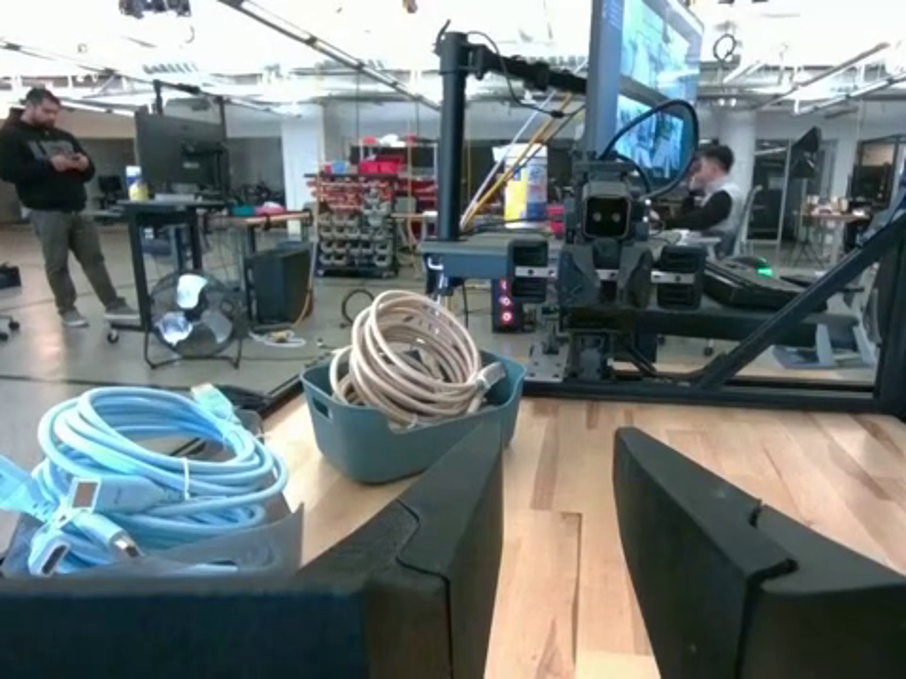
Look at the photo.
How much approach distance remains between the fingertips and the teal bin near [378, 453]? Answer in a sentence. That'd be 31 centimeters.
In the left-right direction, how far is the teal bin near [378, 453] from the fingers? Reply in plain English. Roughly 10 centimeters to the left for the teal bin near [378, 453].
What is the up/down distance the TCP must travel in the tool frame to align with the teal bin near [378, 453]? Answer in a sentence. The teal bin near [378, 453] is 18 centimeters down.
